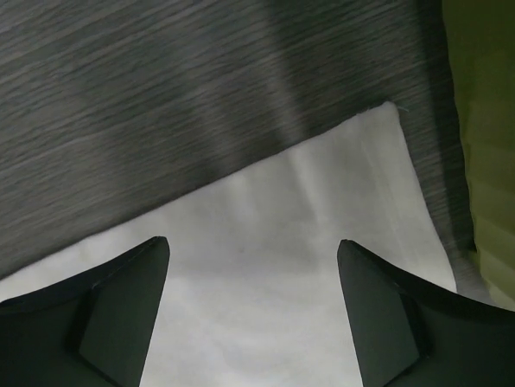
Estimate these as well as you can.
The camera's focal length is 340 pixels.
Measure the gap from the fingertips to the cloth seen at x=252, y=338. Answer in cm. Digits only. Answer: 7.9
